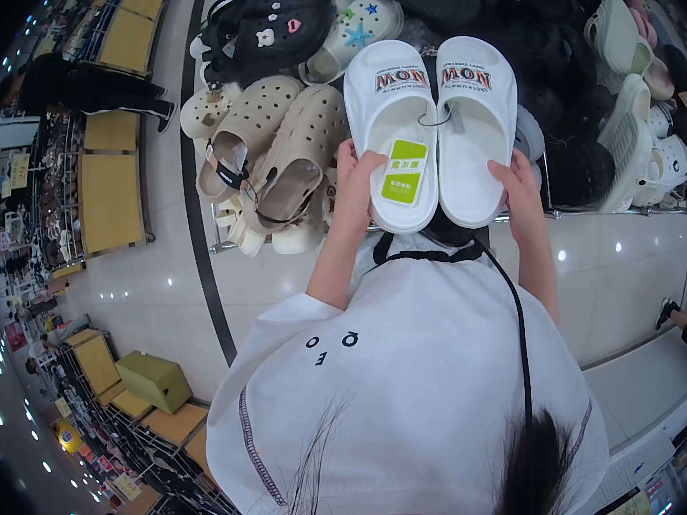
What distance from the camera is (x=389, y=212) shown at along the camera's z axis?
0.299m

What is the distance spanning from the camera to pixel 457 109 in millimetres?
272

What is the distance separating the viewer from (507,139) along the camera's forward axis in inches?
9.12

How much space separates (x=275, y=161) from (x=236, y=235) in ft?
0.623

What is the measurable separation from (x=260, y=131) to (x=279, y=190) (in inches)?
4.43

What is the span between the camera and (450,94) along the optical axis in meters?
0.223

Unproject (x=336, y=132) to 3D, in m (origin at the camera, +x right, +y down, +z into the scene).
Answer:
(-0.013, -0.216, 0.420)

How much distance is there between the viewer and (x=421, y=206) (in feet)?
0.969

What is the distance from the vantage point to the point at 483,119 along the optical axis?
26.5 cm

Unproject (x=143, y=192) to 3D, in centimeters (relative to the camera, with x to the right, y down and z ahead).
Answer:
(-163.1, -52.7, 164.9)

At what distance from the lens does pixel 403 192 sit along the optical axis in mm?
292

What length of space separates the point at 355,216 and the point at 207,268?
1.687 metres

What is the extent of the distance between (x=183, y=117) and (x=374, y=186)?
1.543 ft

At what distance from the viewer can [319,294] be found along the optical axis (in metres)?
0.336

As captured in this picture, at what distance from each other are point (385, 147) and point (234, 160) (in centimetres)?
29.5

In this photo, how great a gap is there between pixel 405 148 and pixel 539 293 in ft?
0.791

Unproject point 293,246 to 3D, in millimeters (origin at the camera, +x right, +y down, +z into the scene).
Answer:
(-93, -20, 482)

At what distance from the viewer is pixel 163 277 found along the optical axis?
71.55 inches
